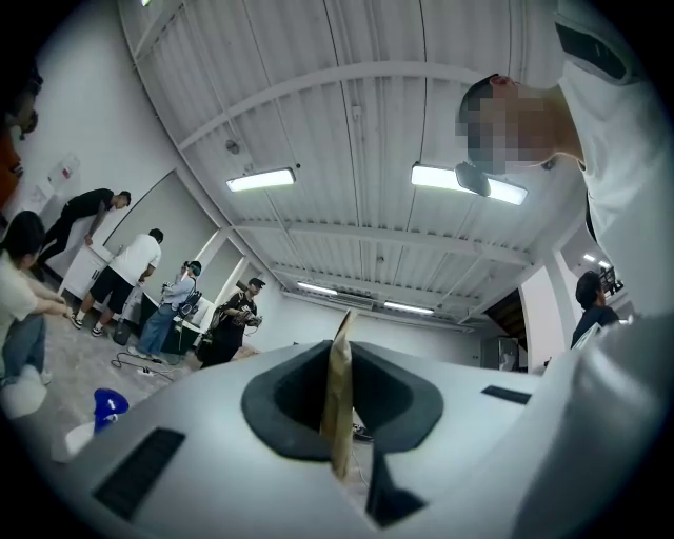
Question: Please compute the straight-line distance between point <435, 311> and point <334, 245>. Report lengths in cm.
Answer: Roughly 321.5 cm.

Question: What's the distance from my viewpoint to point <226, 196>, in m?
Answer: Estimated at 2.583 m.

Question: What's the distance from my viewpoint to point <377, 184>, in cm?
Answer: Roughly 172.4 cm.

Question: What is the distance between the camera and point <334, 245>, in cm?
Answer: That's 295.9 cm.

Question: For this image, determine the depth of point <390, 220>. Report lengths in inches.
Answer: Maybe 83.1 in.

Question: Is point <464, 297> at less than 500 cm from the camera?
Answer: Yes

